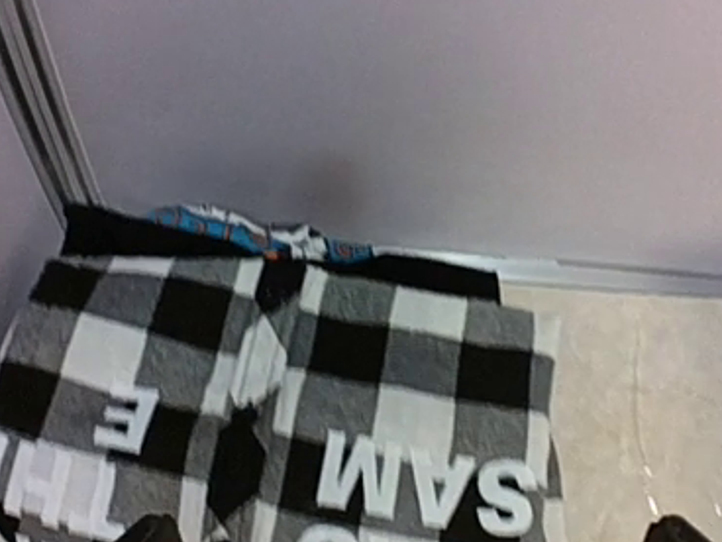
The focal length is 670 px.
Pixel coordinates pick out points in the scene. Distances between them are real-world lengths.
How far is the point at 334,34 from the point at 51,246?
306 millimetres

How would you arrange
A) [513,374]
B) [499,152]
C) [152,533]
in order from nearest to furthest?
[152,533] < [513,374] < [499,152]

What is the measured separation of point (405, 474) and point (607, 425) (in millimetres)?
217

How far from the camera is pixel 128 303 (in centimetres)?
34.4

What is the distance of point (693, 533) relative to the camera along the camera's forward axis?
3.25 inches

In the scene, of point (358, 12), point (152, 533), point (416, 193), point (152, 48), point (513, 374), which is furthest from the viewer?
point (416, 193)

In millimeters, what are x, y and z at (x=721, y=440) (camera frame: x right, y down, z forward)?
(268, 133, 444)

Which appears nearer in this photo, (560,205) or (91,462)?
(91,462)

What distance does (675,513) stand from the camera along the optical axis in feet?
1.36

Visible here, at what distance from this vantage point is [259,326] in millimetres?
348

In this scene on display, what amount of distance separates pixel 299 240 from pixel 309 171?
2.19 inches

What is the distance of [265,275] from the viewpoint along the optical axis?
0.37 m

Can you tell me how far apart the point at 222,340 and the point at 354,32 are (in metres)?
0.20

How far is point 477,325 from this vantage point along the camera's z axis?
1.179ft

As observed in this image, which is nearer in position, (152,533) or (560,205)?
(152,533)

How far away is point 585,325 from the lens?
0.50 meters

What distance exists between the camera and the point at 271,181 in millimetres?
502

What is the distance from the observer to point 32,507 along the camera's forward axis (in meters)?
0.28

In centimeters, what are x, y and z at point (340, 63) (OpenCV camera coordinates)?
(-1.4, -12.9, 40.4)

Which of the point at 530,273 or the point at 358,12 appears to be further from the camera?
the point at 530,273

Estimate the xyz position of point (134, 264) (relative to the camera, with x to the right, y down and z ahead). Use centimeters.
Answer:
(-12.9, -0.3, 36.7)

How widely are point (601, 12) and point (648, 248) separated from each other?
9.12 inches

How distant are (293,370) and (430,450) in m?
0.08
